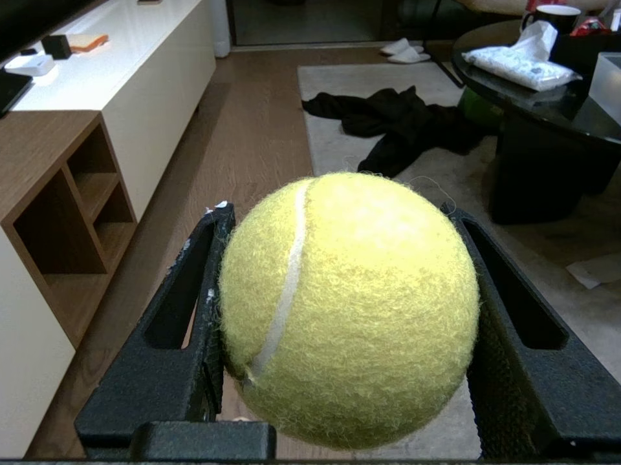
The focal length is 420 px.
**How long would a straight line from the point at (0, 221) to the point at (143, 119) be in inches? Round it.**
Going straight from the point at (0, 221) to the point at (143, 119) covers 22 inches.

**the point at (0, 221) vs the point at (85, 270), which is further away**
Looking at the point at (0, 221) and the point at (85, 270), the one further back is the point at (85, 270).

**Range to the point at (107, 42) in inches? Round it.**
From where the picture was taken, the point at (107, 42) is about 46 inches away.

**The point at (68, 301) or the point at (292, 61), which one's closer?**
Out of the point at (292, 61) and the point at (68, 301), closest to the camera is the point at (68, 301).

